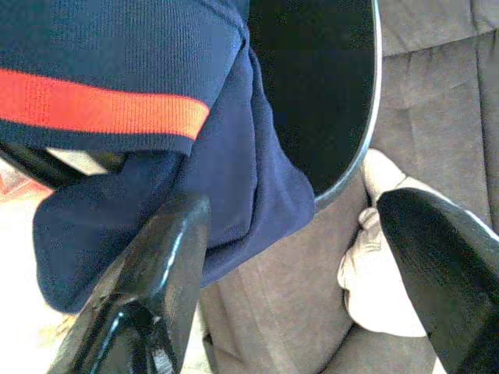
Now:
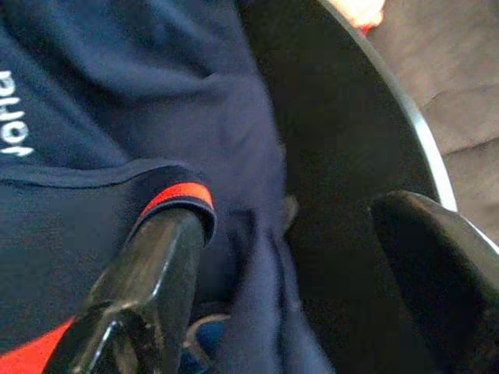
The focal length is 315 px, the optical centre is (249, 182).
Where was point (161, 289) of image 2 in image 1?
on the gripper
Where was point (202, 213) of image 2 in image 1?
on the gripper
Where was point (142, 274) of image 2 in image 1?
on the gripper
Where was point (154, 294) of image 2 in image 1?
on the gripper
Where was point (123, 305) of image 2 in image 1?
on the gripper
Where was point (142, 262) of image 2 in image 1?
on the gripper
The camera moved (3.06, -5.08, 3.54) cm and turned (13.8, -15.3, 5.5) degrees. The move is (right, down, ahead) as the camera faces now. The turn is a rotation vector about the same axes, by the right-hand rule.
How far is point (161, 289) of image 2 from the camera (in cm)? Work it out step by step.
Same point in image 1: it moves with the camera, so can't triangulate
Depth by eye ≈ 6.0 cm
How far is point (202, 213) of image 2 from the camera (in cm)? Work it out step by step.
Same point in image 1: it moves with the camera, so can't triangulate
Depth by eye ≈ 9.1 cm
